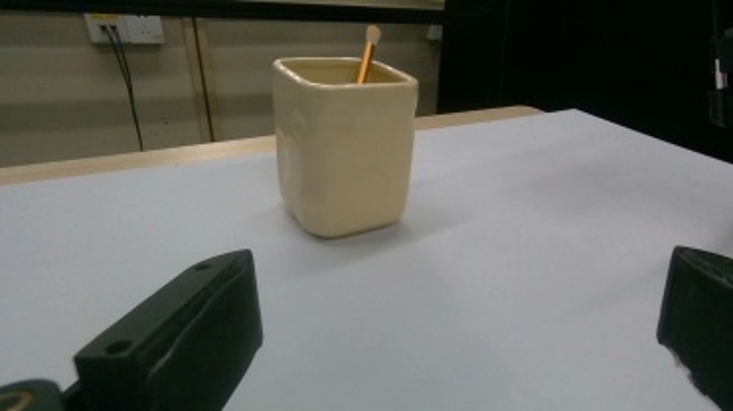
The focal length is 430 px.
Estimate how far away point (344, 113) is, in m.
0.259
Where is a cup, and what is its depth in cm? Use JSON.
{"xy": [344, 143], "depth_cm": 26.9}
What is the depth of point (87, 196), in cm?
32.8
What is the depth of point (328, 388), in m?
0.204
